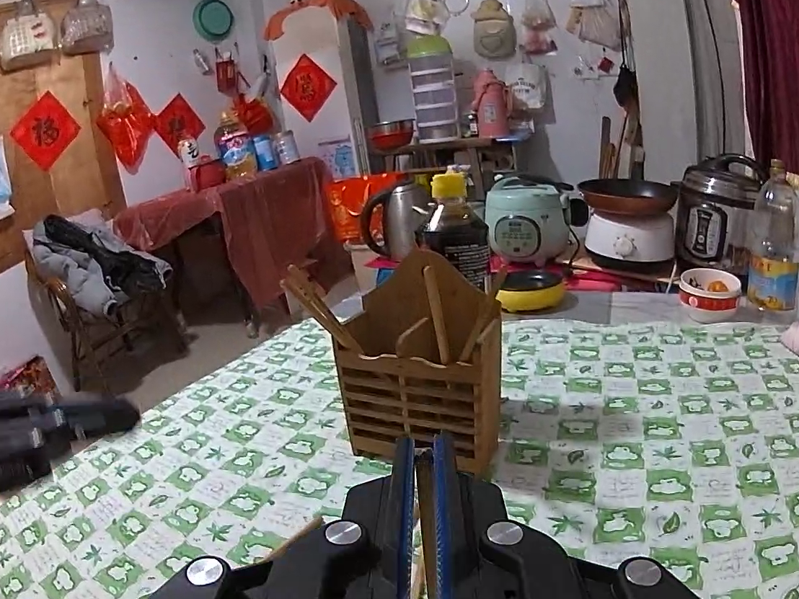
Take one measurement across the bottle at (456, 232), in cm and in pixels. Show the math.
Physical size ≈ 6.0 cm
Edges: (426, 246), (482, 221)
Size in the image = √((482 - 426)² + (246 - 221)²) = 61 px
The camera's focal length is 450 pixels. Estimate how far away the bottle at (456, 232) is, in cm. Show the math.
Depth = focal length × physical size / size in the image = 450 × 6.0 / 61 = 44.3 cm
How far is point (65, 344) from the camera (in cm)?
177.7
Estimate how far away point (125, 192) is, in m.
2.083
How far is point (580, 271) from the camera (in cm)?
103.0
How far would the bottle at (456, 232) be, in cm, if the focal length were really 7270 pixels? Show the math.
Depth = focal length × physical size / size in the image = 7270 × 6.0 / 61 = 715.1 cm
